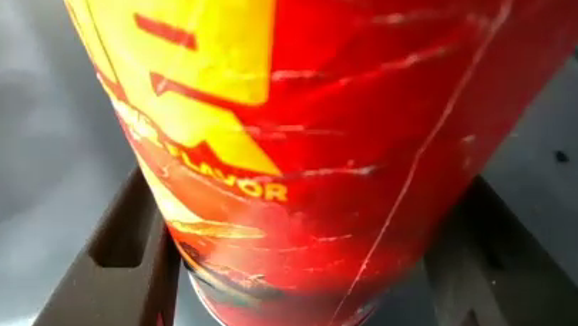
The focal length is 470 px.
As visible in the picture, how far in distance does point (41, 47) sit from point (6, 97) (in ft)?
0.12

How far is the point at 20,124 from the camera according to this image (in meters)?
0.22

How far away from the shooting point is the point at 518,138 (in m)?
0.22

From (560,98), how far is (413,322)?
0.11 meters

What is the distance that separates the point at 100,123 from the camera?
0.730 feet

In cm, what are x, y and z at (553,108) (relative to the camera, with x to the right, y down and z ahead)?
(11.3, -2.3, 20.3)

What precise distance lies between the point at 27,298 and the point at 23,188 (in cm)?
5.0

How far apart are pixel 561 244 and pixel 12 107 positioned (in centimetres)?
26.3

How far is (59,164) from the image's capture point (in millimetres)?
210

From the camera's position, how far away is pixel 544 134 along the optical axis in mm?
211

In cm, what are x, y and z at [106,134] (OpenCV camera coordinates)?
(-8.8, -1.4, 21.9)

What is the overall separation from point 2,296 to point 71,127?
0.267 ft

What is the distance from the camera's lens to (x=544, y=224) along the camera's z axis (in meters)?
0.21

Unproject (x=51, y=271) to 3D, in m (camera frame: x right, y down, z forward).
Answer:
(-0.097, 0.044, 0.186)

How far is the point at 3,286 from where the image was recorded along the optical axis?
182mm

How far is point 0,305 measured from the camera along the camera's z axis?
0.587 feet

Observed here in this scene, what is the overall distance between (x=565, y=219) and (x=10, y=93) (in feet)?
0.89

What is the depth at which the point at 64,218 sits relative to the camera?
0.648ft
